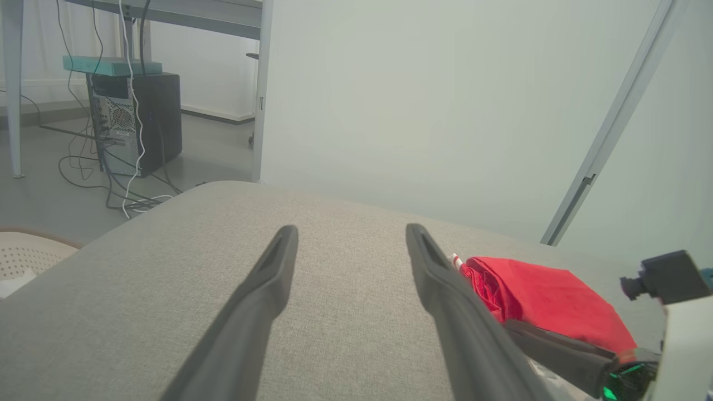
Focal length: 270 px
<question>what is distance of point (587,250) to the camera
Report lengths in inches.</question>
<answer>approx. 35.6 inches</answer>
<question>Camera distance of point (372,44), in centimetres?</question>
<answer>approx. 72.3 centimetres</answer>
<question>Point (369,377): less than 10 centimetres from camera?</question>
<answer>no</answer>
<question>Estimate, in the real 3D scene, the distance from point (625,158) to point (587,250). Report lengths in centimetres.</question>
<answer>approx. 31.7 centimetres</answer>
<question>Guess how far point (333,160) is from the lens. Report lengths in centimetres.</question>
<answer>approx. 86.5 centimetres</answer>
